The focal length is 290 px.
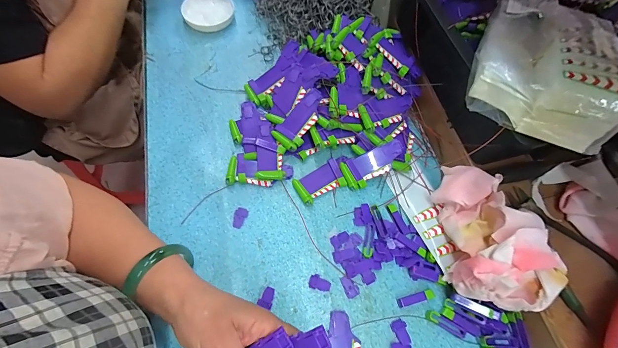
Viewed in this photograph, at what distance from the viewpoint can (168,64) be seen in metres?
0.50

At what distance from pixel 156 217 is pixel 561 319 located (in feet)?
1.58

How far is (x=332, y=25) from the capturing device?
18.81 inches

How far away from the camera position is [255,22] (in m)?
0.55

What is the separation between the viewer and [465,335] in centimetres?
34.8

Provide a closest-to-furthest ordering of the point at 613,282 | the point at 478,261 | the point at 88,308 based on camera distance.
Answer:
the point at 88,308, the point at 478,261, the point at 613,282

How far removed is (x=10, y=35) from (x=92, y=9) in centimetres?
11.4

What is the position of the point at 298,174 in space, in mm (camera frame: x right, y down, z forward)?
(-15, 1, 426)

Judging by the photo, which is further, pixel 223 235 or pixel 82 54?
pixel 82 54

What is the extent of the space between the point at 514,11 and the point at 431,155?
202mm

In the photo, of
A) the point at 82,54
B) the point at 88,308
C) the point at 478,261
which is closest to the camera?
the point at 88,308

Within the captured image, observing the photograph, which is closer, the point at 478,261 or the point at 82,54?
the point at 478,261

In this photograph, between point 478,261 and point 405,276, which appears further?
point 405,276

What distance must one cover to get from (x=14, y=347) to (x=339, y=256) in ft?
0.97

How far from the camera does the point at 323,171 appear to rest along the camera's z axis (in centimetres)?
42.5

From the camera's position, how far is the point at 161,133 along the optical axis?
0.44 m

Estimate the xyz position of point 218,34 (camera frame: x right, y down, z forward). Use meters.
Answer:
(-0.164, -0.253, 0.537)

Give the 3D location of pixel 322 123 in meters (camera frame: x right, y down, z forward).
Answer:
(0.019, -0.071, 0.420)

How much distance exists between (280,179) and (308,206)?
5.5cm

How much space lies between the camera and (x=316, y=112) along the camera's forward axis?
0.42 metres

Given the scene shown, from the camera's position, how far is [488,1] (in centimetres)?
42.9

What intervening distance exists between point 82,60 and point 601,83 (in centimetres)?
63.8

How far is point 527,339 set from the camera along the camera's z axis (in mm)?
342
